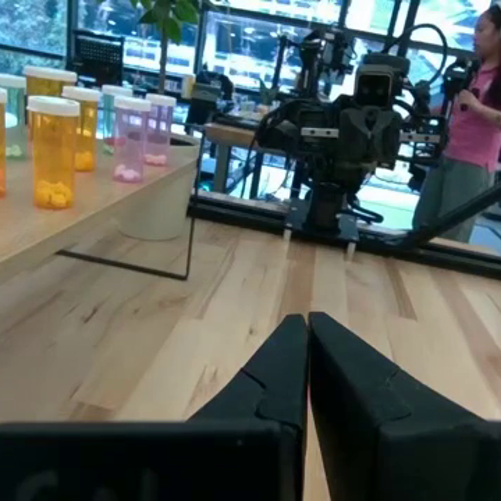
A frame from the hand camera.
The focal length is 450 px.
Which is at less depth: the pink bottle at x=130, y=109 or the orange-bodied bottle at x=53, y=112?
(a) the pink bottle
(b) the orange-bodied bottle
b

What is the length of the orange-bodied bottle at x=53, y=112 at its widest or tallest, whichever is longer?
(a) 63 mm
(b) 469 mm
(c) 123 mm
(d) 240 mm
a

